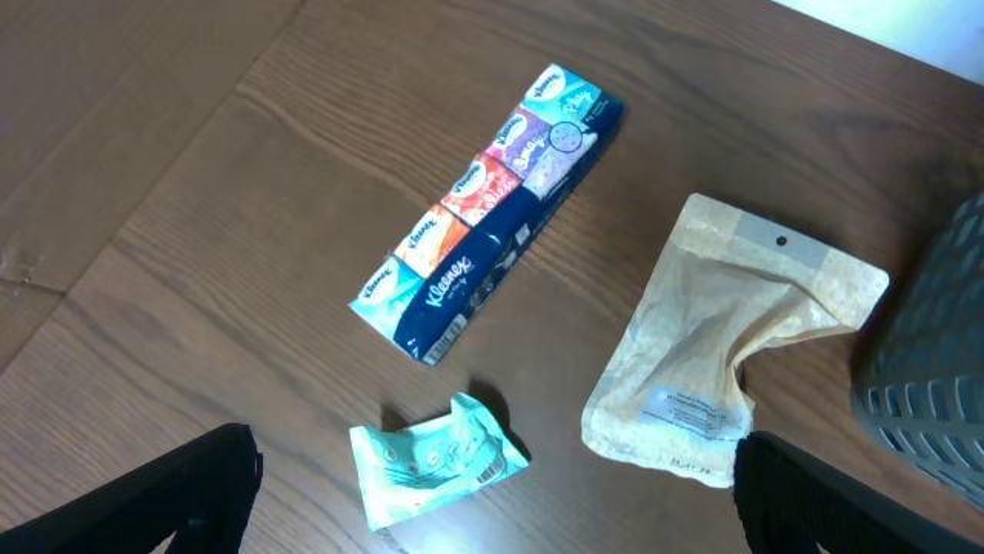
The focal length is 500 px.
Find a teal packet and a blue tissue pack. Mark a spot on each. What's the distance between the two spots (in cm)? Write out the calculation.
Teal packet: pixel (425, 463), depth ≈ 37.9 cm
Blue tissue pack: pixel (555, 136), depth ≈ 40.2 cm
Difference across the image ≈ 27.5 cm
Depth difference = 40.2 - 37.9 = 2.3 cm
Straight-line distance = √(difference across the image² + depth difference²) = √(27.5² + 2.3²) = 27.6 cm
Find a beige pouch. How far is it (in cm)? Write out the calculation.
Location: (754, 290)
Opposite edges: (673, 472), (793, 231)
Size in the image = √((793 - 673)² + (472 - 231)²) = 269 px
Physical size ≈ 20.5 cm
Distance from the camera = focal length · physical size / size in the image = 500 · 20.5 / 269 = 38.1 cm
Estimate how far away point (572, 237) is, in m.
0.440
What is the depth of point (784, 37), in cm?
47.1
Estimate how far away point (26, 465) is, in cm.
43.8
